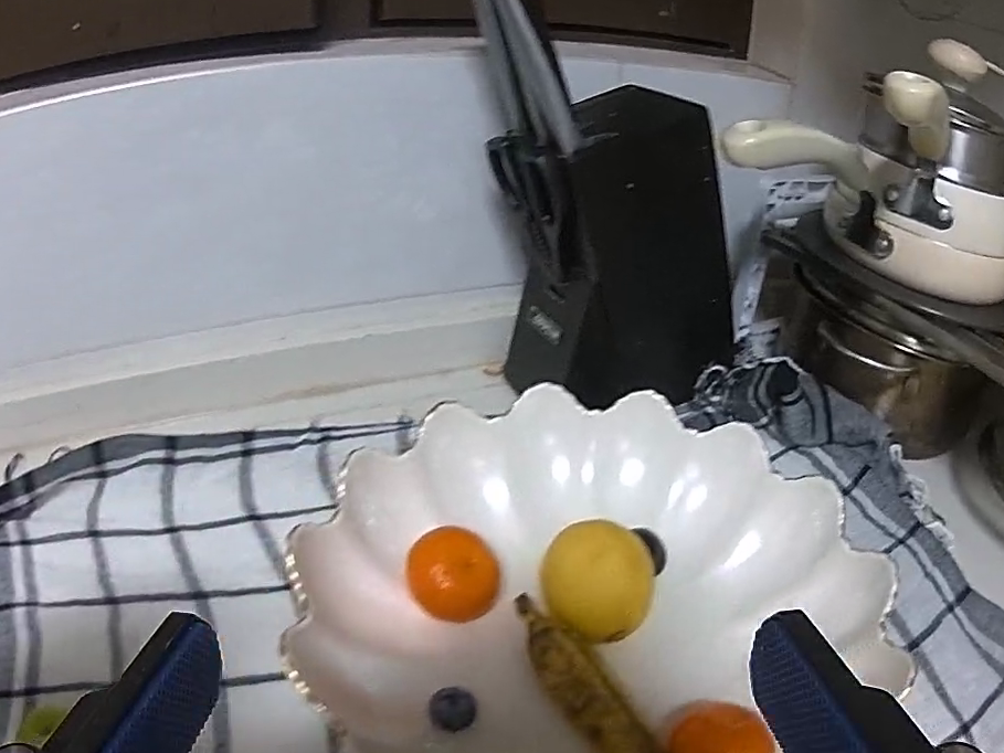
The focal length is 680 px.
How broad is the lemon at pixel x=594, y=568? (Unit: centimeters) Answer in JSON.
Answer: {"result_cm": 5.6}
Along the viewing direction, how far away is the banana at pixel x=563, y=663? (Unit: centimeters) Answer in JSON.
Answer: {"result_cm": 29.0}
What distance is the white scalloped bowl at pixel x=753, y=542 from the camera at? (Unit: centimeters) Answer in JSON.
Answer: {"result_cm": 35.9}
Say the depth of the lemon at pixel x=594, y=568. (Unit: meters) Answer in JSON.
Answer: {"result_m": 0.309}
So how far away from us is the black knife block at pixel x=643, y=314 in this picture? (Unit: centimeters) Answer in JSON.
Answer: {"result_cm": 44.9}
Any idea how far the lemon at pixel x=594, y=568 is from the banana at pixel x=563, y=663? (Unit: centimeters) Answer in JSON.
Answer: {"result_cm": 4.7}
